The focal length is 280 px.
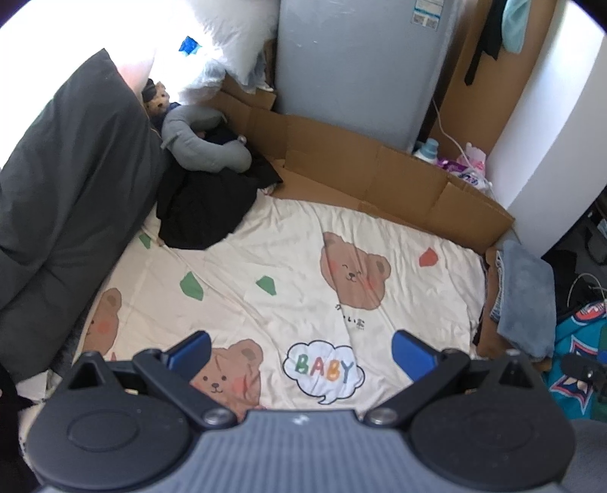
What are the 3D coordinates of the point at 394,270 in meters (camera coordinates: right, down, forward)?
(0.262, 0.003, 0.732)

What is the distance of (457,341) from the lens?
24.55 inches

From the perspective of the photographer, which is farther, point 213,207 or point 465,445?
point 213,207

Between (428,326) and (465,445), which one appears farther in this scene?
(428,326)

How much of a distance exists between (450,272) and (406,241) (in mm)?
159

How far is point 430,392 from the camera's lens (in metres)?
0.070

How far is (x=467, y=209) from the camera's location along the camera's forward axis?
2.284ft

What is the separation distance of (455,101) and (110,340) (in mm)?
1280

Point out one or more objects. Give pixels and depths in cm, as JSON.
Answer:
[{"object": "dark duvet", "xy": [65, 182], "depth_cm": 45.4}, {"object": "bear-print sheet", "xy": [266, 243], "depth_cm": 73.8}, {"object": "grey neck pillow", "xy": [197, 140], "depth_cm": 68.3}]

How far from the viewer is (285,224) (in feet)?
2.538

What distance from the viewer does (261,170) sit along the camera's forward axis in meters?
0.853

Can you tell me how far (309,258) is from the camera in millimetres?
726

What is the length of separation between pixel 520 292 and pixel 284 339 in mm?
619

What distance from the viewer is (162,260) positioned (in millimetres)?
689

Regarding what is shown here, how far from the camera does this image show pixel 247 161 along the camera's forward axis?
0.799 metres

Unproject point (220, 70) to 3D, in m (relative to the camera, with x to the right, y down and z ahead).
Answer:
(-0.227, -0.592, 0.669)

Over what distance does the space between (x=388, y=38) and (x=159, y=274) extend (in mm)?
850

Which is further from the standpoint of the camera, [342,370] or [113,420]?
[342,370]
